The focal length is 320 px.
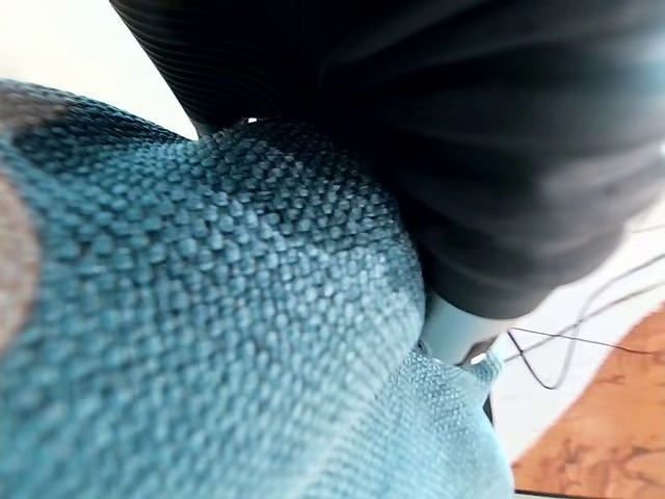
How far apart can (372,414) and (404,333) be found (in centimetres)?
2.2

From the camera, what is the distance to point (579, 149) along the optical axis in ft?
0.164

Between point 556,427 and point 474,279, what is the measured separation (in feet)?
2.585

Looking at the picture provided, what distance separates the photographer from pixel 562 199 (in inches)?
2.18

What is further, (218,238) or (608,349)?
(608,349)

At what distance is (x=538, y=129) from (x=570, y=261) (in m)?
0.030

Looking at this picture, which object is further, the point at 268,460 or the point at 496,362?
the point at 496,362

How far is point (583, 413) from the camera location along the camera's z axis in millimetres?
654

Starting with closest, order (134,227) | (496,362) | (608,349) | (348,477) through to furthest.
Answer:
(134,227), (348,477), (496,362), (608,349)

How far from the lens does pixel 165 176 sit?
0.163 ft

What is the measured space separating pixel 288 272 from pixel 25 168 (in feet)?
0.121

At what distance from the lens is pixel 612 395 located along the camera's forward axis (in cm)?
64.8

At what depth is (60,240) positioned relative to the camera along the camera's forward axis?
0.131 ft

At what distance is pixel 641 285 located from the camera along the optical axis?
667 millimetres

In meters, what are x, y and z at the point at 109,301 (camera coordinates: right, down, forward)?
(-0.028, 0.004, 0.040)

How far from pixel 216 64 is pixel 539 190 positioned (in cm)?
7.4

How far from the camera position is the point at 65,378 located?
0.117 feet

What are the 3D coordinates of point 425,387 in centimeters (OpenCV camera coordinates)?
(2.3, 3.3, 8.9)

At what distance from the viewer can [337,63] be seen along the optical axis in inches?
2.36

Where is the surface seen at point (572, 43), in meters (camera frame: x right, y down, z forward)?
(0.030, -0.029, 0.042)

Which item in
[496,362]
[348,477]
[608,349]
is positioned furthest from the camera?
[608,349]

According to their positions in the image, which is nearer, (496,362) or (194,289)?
(194,289)

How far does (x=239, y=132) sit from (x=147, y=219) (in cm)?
2.6
